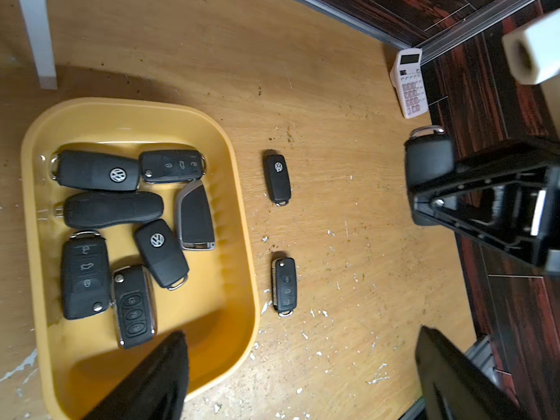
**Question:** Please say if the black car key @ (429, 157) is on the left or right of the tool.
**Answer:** right

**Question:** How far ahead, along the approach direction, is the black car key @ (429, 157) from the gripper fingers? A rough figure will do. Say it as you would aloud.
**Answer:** five inches

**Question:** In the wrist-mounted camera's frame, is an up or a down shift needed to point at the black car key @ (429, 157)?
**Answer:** up

